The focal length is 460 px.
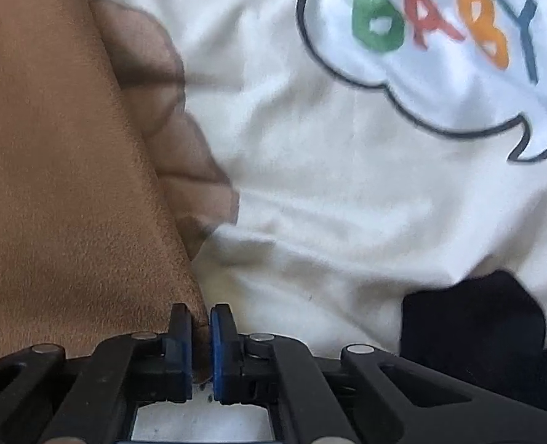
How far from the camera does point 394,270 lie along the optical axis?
0.17m

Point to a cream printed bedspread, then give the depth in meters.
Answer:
(331, 222), 0.181 meters

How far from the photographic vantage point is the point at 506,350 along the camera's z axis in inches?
6.74

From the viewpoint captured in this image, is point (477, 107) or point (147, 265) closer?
point (147, 265)

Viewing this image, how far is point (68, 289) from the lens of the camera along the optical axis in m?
0.14

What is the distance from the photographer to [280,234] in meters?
0.18

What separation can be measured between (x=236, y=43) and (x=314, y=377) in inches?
5.91

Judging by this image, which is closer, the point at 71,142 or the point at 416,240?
the point at 71,142

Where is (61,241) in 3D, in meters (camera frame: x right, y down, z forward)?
(-0.071, 0.007, 0.143)

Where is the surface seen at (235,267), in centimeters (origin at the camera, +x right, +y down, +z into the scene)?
(-1.5, 1.8, 18.0)

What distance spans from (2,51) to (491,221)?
211 millimetres

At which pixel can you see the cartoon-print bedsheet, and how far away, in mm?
(362, 192), 184 mm

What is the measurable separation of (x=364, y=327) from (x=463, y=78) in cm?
11.6

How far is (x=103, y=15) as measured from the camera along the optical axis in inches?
7.24

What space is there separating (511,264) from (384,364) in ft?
0.40

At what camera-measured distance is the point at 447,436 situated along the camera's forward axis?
0.06 meters

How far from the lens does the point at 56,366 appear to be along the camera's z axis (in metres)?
0.08

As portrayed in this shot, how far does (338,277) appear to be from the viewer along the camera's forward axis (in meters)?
0.17

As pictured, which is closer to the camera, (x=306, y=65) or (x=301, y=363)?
(x=301, y=363)
